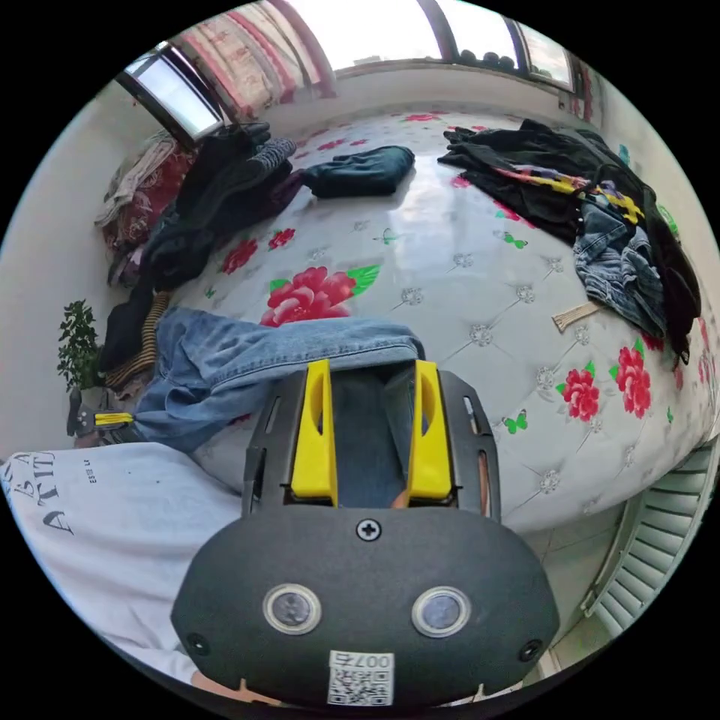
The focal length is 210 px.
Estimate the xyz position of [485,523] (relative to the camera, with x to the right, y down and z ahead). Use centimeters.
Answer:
(3.4, 4.3, 4.3)

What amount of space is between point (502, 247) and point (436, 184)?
11.45 inches

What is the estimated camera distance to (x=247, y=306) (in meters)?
0.456

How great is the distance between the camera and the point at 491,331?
0.953 feet

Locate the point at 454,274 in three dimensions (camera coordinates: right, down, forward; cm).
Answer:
(16.2, -16.5, 33.5)

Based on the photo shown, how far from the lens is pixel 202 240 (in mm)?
574

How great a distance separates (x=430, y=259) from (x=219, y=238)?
80.5cm

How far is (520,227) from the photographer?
32.7 cm

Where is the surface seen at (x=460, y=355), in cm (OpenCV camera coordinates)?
(14.5, -1.9, 29.5)

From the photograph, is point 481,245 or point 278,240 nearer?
point 481,245

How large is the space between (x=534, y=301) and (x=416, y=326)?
0.219 m

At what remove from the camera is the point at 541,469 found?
0.216 meters

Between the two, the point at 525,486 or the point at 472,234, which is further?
the point at 472,234

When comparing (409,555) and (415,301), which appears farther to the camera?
(415,301)

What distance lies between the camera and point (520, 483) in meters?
0.221

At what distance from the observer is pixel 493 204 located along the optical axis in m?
0.361

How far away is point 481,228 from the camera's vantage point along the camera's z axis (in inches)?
13.77

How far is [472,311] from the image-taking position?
30.7 cm

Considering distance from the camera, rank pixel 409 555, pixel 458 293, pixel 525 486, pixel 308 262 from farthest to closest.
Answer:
pixel 308 262, pixel 458 293, pixel 525 486, pixel 409 555

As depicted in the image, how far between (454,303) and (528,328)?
13.0 cm

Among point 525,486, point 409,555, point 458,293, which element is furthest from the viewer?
point 458,293

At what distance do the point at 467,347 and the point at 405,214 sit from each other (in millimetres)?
351

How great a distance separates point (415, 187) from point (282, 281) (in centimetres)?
43.4
